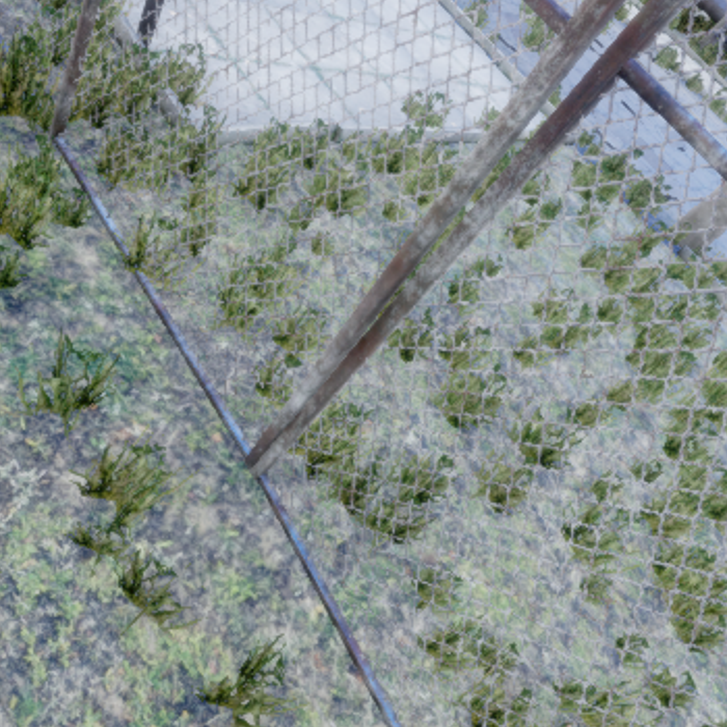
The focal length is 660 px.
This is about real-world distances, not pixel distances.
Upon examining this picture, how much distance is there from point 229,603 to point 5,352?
1.57m

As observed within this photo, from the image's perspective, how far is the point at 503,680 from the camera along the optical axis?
3154 mm

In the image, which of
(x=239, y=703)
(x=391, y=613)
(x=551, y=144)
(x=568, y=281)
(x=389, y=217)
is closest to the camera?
(x=551, y=144)

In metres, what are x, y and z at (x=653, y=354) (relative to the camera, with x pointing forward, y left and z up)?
(5.97, -2.50, 0.09)

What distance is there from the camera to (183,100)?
15.8ft

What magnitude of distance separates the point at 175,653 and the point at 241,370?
1.55m

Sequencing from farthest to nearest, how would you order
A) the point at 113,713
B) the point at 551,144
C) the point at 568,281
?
1. the point at 568,281
2. the point at 113,713
3. the point at 551,144

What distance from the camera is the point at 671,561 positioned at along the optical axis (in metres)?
4.50

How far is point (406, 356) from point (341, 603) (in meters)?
1.87

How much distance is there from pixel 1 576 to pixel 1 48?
3293mm

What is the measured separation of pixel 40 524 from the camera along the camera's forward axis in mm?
2682

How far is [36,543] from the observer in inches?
104

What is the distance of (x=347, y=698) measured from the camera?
117 inches

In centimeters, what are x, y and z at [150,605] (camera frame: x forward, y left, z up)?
(264, 87, -97)

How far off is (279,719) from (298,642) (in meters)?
0.33

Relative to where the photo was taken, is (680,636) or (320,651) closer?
(320,651)

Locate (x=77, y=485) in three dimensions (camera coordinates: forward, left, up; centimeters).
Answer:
(274, 121, -51)

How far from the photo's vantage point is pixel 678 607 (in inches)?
174

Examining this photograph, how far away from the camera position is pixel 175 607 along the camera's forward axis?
8.37ft

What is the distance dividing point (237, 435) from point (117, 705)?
1.34m

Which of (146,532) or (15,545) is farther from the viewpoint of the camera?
(146,532)

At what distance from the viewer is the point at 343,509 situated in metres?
3.55

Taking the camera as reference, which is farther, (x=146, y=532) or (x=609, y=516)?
(x=609, y=516)
